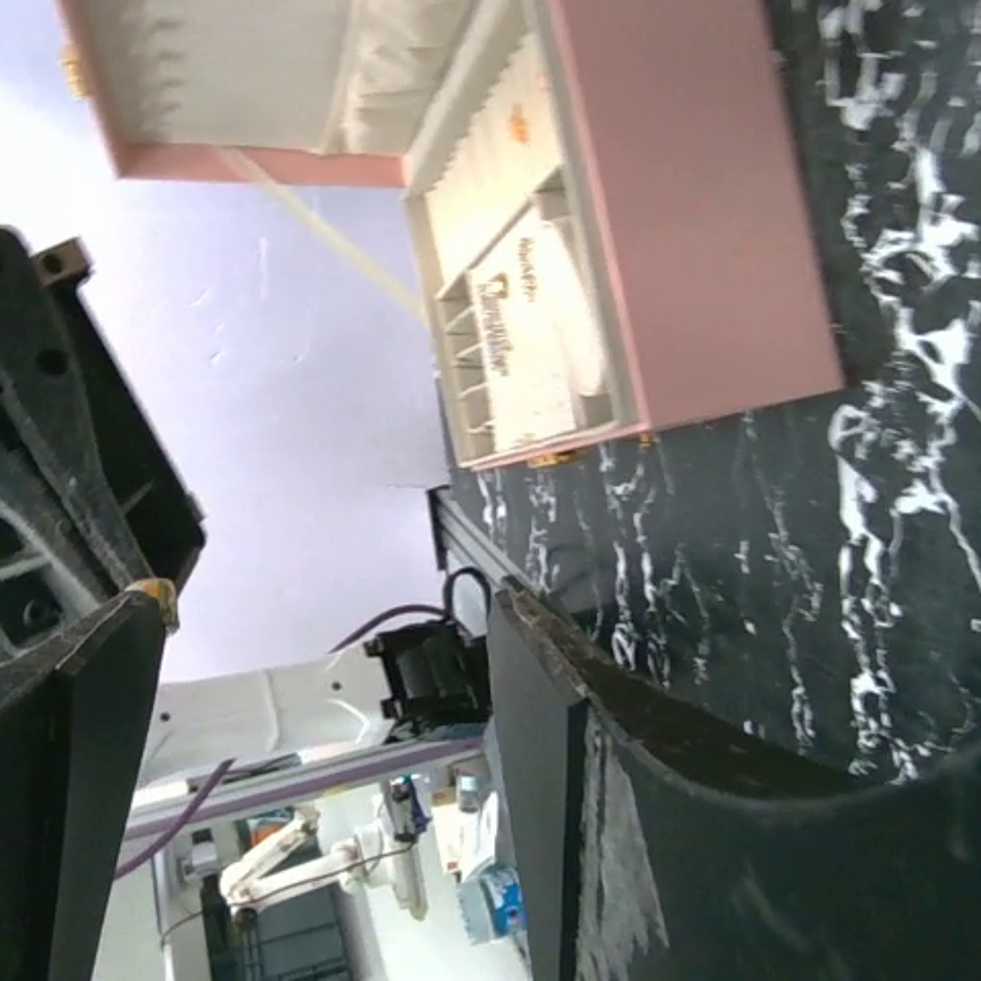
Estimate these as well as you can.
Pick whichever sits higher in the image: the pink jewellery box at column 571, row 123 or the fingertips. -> The pink jewellery box at column 571, row 123.
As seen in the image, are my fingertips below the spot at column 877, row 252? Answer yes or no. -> Yes.
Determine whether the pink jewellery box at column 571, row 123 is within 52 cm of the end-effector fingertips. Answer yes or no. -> Yes.
